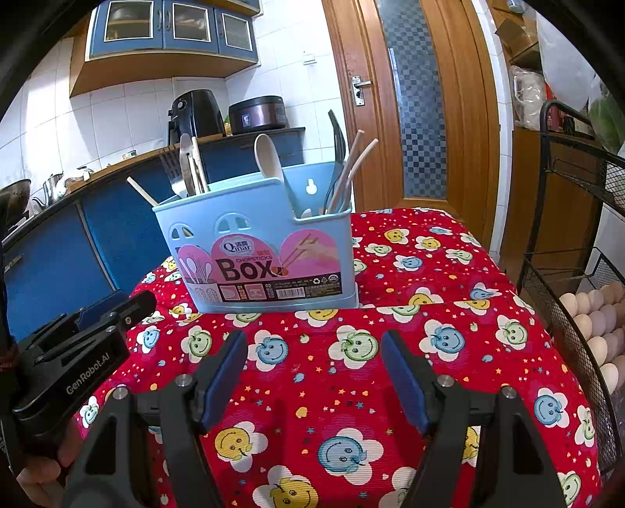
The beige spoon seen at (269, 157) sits 20.8cm from the camera.
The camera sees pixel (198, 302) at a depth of 25.1cm.
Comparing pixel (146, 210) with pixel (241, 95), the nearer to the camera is pixel (146, 210).
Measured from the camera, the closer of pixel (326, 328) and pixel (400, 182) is pixel (326, 328).
